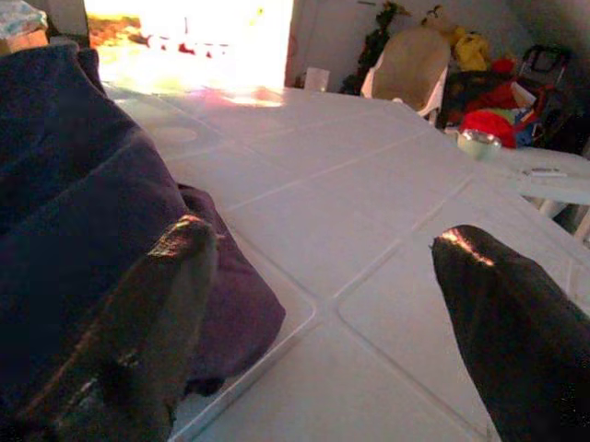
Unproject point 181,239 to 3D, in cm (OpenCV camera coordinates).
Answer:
(-2.6, 0.5, 8.6)

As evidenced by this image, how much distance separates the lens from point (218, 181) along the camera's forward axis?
0.321 m

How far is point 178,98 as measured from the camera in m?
0.532

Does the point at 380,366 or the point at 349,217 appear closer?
the point at 380,366

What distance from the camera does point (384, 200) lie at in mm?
340

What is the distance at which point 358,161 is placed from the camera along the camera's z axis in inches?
16.39

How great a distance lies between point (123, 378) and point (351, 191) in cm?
30.1

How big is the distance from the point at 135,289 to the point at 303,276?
163 millimetres

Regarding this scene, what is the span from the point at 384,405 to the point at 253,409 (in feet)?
0.183

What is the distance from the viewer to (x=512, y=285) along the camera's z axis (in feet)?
0.233

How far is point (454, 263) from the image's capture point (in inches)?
3.43

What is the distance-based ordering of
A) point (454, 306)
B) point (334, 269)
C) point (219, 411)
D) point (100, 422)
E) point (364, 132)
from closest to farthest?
point (100, 422) → point (454, 306) → point (219, 411) → point (334, 269) → point (364, 132)

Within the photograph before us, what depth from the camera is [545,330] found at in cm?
6.2

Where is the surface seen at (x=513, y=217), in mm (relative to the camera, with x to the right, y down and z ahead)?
(212, 0, 358)

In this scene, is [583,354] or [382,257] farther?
[382,257]

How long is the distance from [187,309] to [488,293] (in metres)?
0.062

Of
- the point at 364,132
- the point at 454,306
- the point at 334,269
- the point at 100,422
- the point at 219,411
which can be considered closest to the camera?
the point at 100,422

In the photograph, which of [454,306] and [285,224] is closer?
[454,306]

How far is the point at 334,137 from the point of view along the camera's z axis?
0.477 metres

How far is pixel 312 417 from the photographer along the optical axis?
0.488ft

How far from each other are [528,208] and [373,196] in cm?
17.8

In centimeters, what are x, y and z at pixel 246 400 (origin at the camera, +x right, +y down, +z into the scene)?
(-1.9, 7.4, 15.0)

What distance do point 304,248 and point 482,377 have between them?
0.179 m
